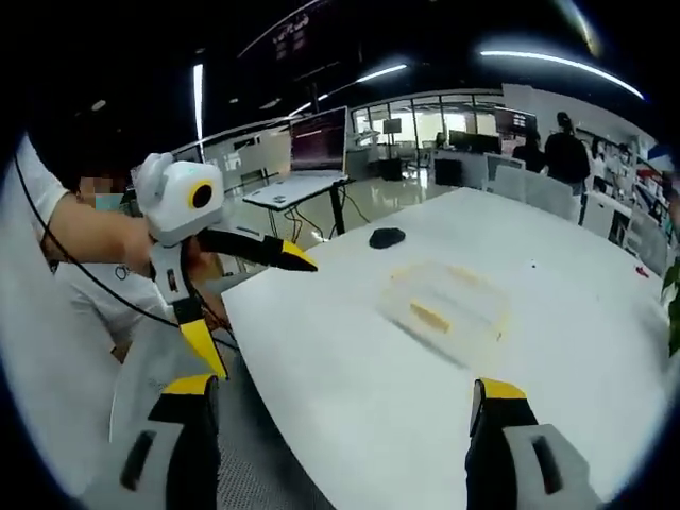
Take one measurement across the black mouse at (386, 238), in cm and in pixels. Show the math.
Physical size ≈ 9.1 cm
Edges: (370, 238), (404, 238)
Size in pixels = 404 - 370 = 34 px
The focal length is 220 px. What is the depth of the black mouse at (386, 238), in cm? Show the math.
Depth = focal length × physical size / size in pixels = 220 × 9.1 / 34 = 58.9 cm
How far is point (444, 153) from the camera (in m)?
3.736
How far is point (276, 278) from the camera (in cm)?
51.5
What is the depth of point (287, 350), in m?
0.334
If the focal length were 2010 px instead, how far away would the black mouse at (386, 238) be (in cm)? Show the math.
Depth = focal length × physical size / size in pixels = 2010 × 9.1 / 34 = 538.0 cm
